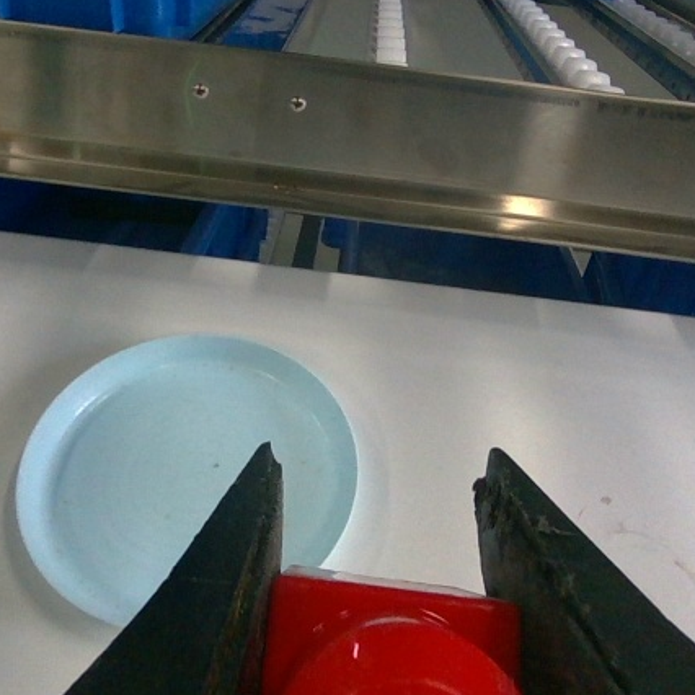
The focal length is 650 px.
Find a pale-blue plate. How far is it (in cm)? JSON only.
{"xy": [137, 451], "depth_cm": 37.6}
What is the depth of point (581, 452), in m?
0.410
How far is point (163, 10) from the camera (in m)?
0.366
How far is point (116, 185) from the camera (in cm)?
42.2
